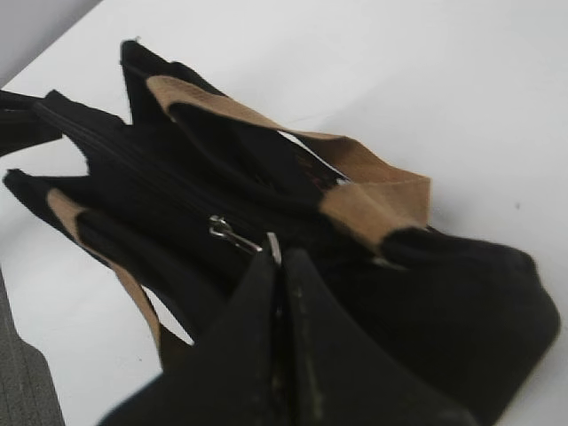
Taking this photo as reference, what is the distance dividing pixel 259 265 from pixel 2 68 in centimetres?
69.4

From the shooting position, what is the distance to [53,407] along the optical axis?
15.12 inches

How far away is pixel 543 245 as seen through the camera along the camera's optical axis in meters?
0.279

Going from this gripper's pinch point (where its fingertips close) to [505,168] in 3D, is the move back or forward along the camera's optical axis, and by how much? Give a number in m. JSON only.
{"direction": "forward", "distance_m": 0.185}

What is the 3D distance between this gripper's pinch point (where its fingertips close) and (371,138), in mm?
258

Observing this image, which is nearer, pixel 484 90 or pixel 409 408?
pixel 409 408

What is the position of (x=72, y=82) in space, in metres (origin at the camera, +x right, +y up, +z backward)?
(-0.280, 0.149, -0.576)

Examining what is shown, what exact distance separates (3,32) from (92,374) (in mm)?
489

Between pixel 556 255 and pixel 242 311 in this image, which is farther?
pixel 556 255

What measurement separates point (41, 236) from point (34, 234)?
13 mm

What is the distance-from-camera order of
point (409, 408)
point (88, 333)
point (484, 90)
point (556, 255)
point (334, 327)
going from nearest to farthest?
point (409, 408) < point (334, 327) < point (556, 255) < point (484, 90) < point (88, 333)

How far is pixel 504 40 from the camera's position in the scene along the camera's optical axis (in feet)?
1.124

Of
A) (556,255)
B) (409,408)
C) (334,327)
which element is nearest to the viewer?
(409,408)

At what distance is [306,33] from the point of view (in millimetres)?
434

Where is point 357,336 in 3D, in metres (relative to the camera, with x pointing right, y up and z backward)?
(0.013, -0.025, -0.079)

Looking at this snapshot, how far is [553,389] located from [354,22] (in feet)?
1.087

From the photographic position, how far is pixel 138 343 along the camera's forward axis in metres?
0.379

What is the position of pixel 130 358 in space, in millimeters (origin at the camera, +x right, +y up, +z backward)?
(-133, -139, -376)

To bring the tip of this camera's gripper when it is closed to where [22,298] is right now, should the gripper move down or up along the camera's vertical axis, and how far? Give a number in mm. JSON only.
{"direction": "down", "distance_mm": 81}

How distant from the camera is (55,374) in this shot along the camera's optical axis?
0.404 m

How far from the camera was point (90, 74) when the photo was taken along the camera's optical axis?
56.7 cm

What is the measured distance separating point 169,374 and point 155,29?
0.551 m

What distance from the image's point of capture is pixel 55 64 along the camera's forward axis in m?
0.613

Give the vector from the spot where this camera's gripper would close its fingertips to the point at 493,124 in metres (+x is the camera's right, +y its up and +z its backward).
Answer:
(0.153, 0.078, -0.200)

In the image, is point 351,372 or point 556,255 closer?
point 351,372

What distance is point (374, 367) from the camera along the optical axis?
2.69 inches

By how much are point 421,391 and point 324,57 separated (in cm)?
38.6
